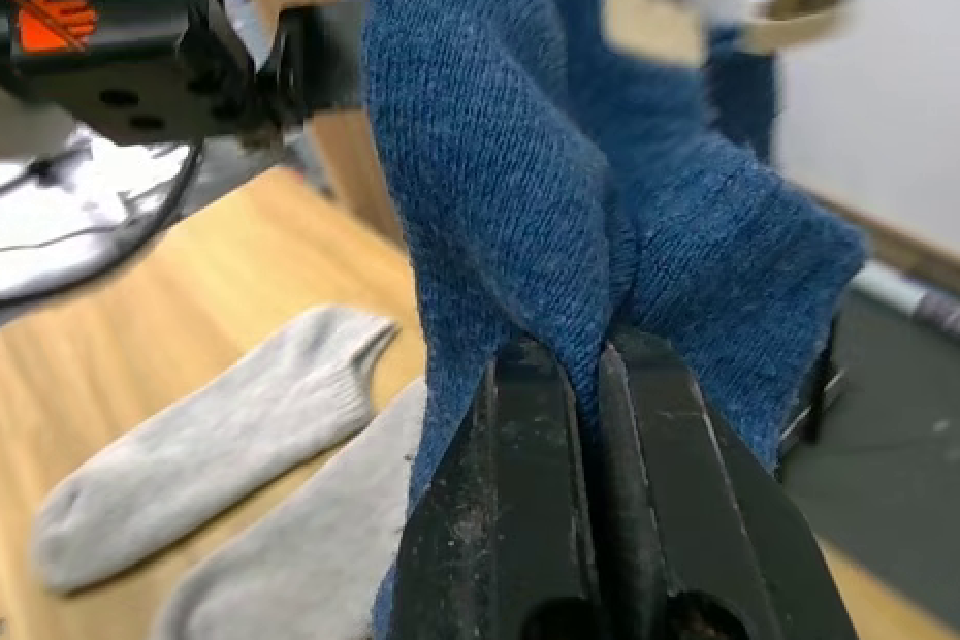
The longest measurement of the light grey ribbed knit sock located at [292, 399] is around 0.197 metres.
